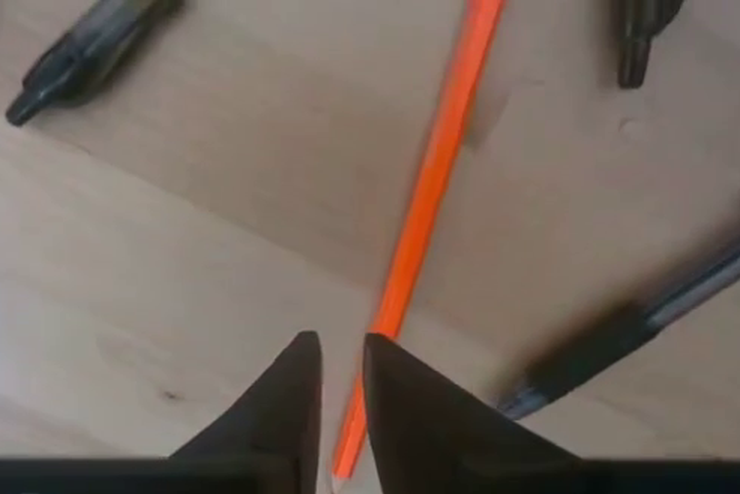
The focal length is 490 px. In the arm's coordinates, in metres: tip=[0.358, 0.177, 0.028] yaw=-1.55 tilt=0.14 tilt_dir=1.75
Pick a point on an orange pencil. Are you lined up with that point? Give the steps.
Orange pencil: pixel (418, 225)
Going straight down, the gripper lands at: (355, 277)
Offset right in the image ≈ 0.017 m
Offset up in the image ≈ 0.018 m
Image right, in the arm's axes = (cos(yaw), sin(yaw)) = (cos(-1.55), sin(-1.55)) = (0.021, -1.000)
Image up, in the arm's axes = (-sin(yaw), cos(yaw)) = (1.000, 0.021)
Move = offset right × image right + offset up × image up = 0.017 × (0.021, -1.000) + 0.018 × (1.000, 0.021) = (0.018, -0.017) m
Target = tip + move = (0.358, 0.177) + (0.018, -0.017) = (0.376, 0.160) m
Distance to move = √(0.018² + (-0.017)²) = 0.025 m
Lined up (within 0.02 m)? 0.025 ≥ 0.02, so no
